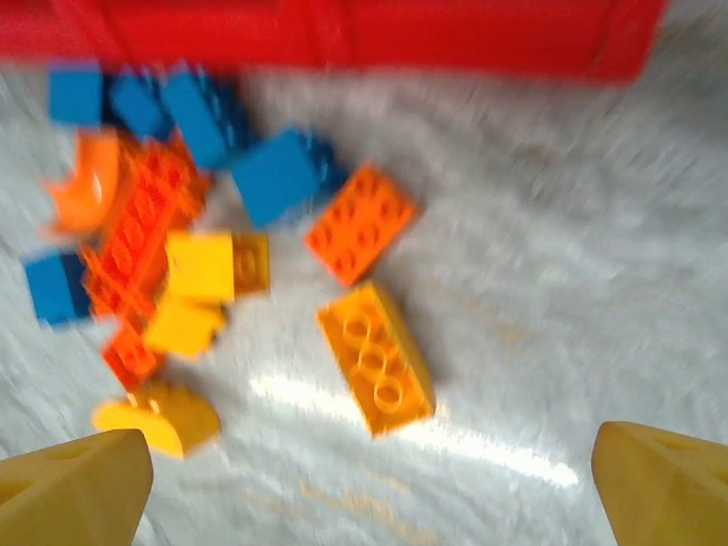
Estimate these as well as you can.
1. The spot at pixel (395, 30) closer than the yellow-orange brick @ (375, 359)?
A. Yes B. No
A
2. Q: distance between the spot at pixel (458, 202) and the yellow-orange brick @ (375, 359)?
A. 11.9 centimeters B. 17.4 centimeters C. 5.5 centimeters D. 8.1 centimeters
D
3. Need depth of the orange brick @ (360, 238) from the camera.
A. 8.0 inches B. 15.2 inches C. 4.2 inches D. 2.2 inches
A
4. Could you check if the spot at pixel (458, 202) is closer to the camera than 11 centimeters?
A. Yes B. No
B
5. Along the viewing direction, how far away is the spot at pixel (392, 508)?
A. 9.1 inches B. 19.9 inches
A
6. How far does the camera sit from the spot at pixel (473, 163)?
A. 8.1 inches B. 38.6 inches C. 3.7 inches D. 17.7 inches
A
